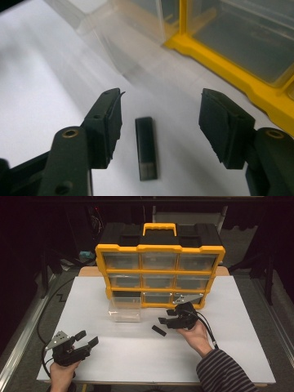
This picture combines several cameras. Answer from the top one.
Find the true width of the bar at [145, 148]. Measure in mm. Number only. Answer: 18
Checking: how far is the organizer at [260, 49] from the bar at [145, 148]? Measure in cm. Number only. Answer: 13.3
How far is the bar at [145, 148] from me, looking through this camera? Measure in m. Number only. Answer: 0.169
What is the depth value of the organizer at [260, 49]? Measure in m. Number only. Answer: 0.148
